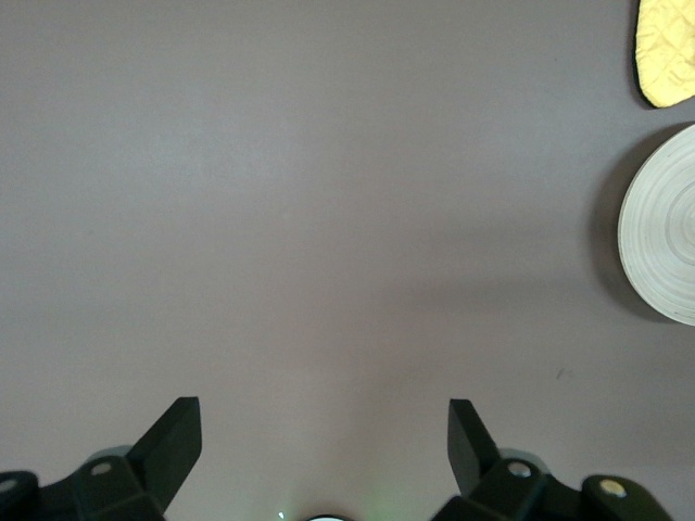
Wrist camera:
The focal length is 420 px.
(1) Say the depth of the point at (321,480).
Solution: approximately 70.1 centimetres
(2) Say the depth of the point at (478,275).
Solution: approximately 63.8 centimetres
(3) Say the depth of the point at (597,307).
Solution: approximately 64.9 centimetres
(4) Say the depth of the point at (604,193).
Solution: approximately 61.7 centimetres
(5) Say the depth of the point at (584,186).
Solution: approximately 61.5 centimetres
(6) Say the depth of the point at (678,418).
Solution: approximately 68.4 centimetres
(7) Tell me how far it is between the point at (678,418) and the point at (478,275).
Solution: approximately 41.9 centimetres
